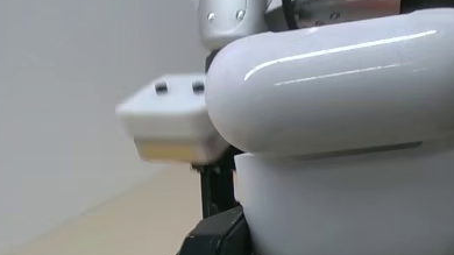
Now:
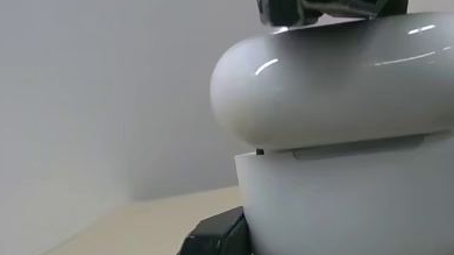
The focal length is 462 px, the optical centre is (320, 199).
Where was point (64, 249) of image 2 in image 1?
[123, 196]
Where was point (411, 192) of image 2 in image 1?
moved
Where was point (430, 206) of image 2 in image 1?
moved
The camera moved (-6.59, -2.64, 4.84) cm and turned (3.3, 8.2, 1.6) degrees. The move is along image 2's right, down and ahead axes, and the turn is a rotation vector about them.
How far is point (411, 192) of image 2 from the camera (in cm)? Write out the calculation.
Same point in image 1: it moved, so can't triangulate
Estimated depth ~ 8.4 cm
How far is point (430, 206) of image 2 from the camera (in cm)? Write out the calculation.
Same point in image 1: it moved, so can't triangulate
Estimated depth ~ 8.4 cm
